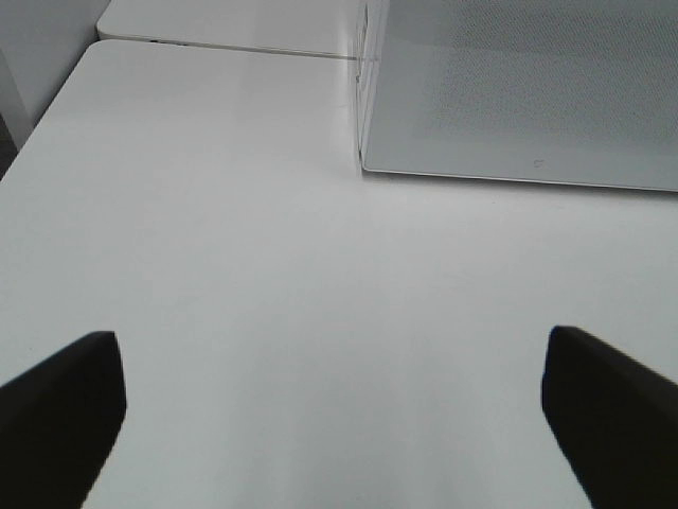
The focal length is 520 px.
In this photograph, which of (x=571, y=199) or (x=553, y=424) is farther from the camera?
(x=571, y=199)

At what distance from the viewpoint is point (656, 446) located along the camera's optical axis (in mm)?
84

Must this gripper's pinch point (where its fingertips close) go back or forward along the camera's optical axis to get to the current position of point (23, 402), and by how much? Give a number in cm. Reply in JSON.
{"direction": "back", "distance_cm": 3.5}

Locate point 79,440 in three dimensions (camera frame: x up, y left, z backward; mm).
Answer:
(-40, 49, -101)

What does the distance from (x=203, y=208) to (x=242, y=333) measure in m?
0.144

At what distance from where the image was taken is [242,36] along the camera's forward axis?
0.708m

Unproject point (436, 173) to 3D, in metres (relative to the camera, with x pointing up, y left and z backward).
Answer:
(0.057, -0.099, -0.519)

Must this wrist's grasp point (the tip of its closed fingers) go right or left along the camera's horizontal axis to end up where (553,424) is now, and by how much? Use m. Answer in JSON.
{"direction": "right", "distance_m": 0.048}

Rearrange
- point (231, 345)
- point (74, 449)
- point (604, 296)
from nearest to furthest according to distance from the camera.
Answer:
1. point (74, 449)
2. point (231, 345)
3. point (604, 296)

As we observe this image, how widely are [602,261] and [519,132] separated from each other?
0.453 ft

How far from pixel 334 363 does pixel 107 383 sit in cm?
29.6

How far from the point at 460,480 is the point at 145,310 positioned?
0.864ft

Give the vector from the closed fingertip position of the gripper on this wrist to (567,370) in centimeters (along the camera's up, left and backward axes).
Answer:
(0.2, -4.9, 1.0)

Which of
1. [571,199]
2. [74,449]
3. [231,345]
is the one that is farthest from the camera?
[571,199]

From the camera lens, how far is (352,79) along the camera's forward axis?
655 millimetres

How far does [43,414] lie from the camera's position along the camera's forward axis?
89mm

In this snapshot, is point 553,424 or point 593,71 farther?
point 593,71

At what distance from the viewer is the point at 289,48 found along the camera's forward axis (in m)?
0.695

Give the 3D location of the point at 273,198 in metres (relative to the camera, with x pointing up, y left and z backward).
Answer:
(0.032, 0.062, -0.509)

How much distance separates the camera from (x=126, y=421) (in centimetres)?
35.8

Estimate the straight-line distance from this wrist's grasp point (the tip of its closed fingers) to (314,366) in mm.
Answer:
282

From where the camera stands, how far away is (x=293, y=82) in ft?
2.112

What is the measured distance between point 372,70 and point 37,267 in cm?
33.0

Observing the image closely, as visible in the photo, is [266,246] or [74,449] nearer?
[74,449]

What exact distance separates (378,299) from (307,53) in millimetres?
391

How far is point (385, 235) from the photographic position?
1.589 ft

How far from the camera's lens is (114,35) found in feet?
2.284
